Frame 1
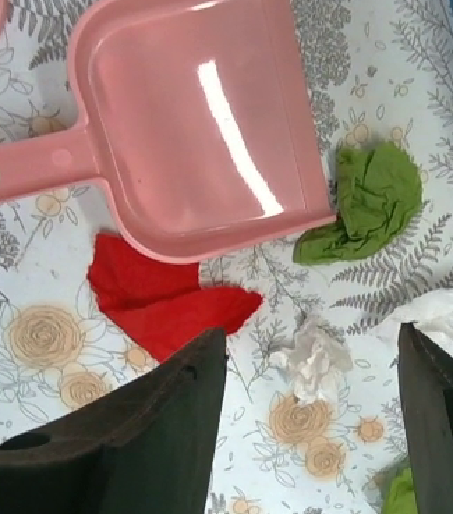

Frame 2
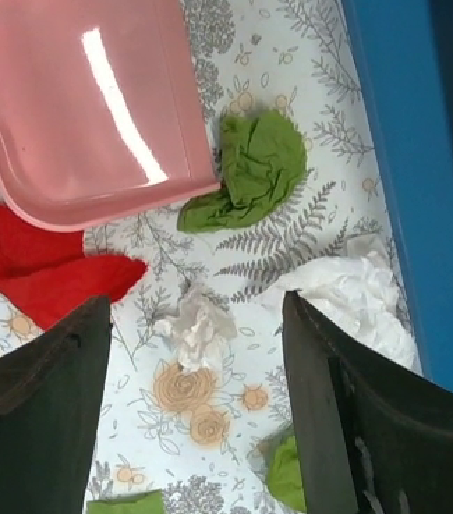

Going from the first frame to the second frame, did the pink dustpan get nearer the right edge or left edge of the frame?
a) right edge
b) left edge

b) left edge

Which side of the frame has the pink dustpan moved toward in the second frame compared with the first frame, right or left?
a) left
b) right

a) left

